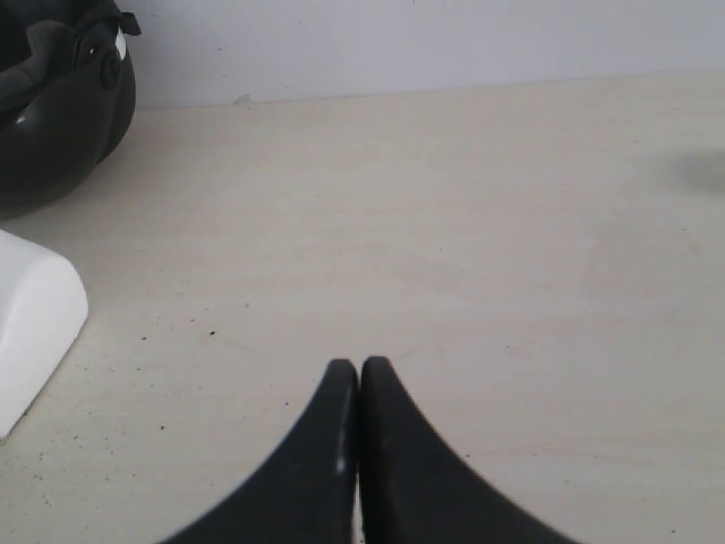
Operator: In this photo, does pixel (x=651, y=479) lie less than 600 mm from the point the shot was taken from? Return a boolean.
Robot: true
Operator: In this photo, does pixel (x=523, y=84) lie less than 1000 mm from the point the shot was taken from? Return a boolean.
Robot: true
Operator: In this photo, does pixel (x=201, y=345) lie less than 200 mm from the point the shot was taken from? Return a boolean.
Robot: false
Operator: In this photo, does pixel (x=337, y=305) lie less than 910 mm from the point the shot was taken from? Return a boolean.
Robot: true
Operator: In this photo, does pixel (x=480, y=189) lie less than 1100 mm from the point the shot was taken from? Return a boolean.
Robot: true
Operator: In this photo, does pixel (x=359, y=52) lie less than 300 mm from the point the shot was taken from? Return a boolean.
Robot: false
